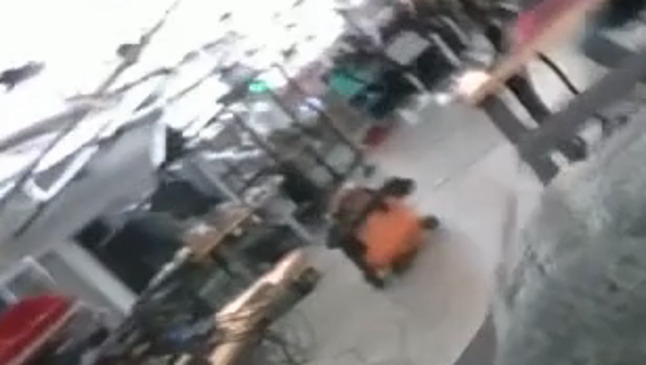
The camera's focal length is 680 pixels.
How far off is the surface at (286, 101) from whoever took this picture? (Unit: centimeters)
539.8 cm

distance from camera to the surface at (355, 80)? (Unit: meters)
5.442 m

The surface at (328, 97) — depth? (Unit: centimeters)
542.4 cm

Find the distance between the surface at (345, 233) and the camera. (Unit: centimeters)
443.2 cm

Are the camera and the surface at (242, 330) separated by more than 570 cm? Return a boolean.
False

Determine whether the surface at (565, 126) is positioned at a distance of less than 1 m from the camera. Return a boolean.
False

